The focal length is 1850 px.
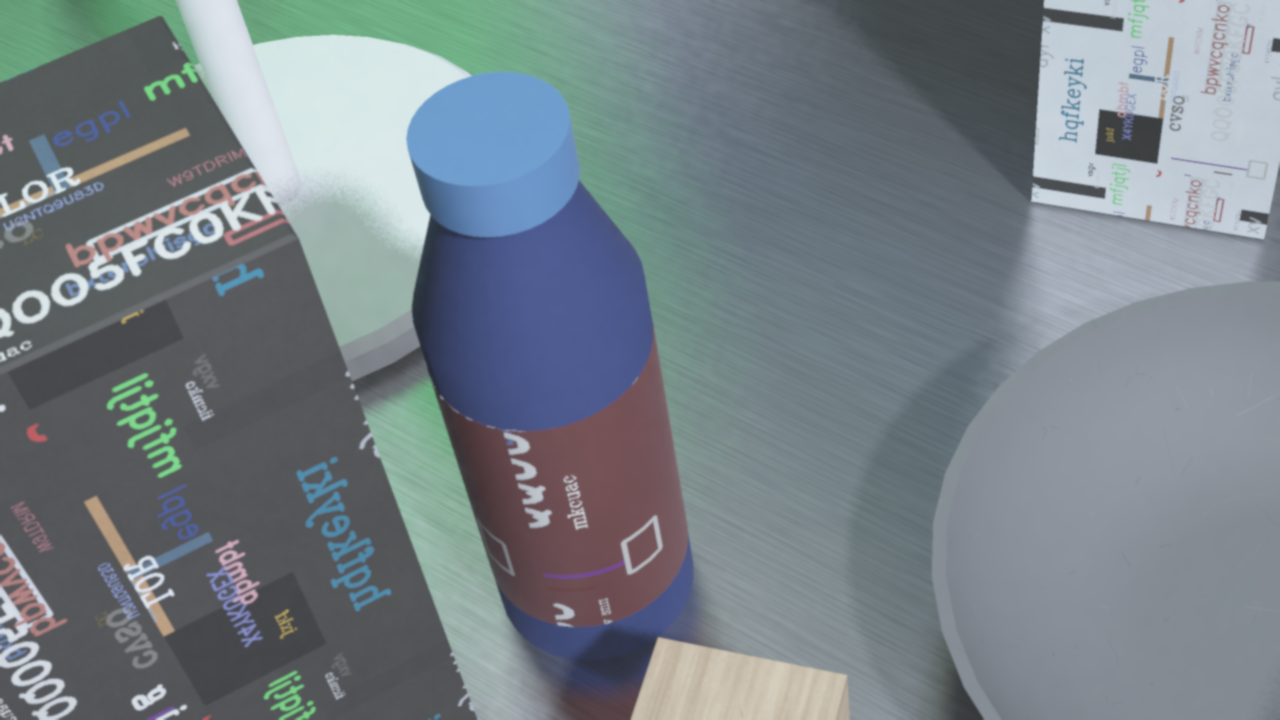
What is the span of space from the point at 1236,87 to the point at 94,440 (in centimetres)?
29.3

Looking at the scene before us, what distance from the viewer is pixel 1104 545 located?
0.429m

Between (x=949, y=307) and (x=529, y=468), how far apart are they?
15.8cm

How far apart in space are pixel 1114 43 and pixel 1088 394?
0.090m

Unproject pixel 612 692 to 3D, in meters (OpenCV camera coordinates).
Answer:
(-0.006, 0.076, 0.426)

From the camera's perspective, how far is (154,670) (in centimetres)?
34.5

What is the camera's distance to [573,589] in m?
0.409

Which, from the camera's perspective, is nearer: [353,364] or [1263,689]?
[1263,689]

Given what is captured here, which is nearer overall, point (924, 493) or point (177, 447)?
point (177, 447)

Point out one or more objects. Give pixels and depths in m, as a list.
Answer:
- bottle [546, 372]: 0.353 m

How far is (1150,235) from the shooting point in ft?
1.628

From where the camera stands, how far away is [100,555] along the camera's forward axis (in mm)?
318

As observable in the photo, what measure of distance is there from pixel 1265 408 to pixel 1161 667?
7.3 centimetres

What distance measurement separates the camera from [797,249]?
508 millimetres

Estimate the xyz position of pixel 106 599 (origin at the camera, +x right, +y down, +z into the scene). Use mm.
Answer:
(-94, 42, 326)

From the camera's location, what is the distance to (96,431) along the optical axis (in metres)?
0.298

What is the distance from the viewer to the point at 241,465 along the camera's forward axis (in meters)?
0.320

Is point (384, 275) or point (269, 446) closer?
point (269, 446)
